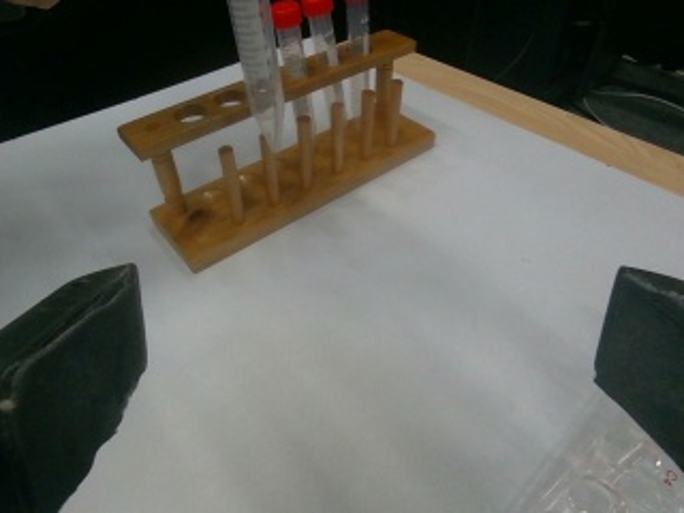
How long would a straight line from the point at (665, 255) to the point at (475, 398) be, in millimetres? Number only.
183
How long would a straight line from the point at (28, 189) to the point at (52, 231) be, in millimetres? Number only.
70
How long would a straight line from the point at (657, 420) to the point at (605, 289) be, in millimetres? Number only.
257
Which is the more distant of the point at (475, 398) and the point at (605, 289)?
point at (605, 289)
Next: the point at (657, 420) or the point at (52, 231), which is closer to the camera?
point at (657, 420)
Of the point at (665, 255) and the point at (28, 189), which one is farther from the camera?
point at (28, 189)
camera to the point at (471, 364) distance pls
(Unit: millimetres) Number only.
265
